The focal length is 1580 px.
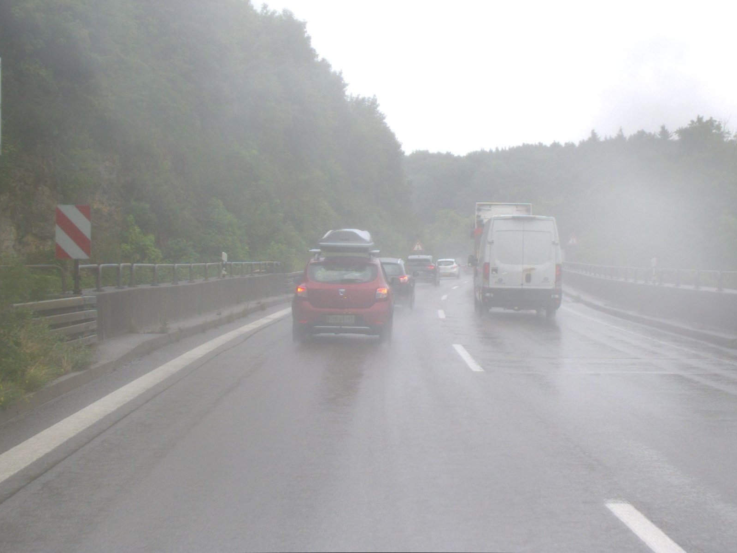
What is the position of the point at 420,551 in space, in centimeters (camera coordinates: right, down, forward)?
(27, 141, 818)

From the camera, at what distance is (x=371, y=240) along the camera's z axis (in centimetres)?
2609

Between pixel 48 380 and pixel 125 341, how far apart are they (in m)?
2.53

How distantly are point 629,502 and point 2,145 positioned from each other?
9.99 meters

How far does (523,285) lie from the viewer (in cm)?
3798

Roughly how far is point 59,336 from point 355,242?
885 centimetres

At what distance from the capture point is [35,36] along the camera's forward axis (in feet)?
58.2

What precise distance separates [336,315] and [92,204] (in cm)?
530

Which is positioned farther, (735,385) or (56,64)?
(735,385)

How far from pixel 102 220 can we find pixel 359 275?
5.40 m

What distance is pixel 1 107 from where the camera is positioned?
1763 centimetres

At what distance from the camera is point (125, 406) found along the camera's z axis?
51.2 feet

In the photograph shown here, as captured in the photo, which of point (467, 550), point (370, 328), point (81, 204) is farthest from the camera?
point (370, 328)

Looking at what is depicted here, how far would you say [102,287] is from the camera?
58.8 ft

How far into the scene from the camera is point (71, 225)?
22.1 m

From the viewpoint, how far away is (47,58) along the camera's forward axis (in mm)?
17843

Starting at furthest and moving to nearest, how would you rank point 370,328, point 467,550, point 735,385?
point 370,328 → point 735,385 → point 467,550

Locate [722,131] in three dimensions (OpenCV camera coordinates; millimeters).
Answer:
(4482, -1822, 19979)

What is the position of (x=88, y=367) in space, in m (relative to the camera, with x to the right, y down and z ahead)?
(-3.18, 1.03, 17.97)

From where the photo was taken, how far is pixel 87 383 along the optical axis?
17.9 m

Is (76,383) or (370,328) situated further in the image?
(370,328)

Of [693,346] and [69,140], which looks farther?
[693,346]

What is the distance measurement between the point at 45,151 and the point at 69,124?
40cm
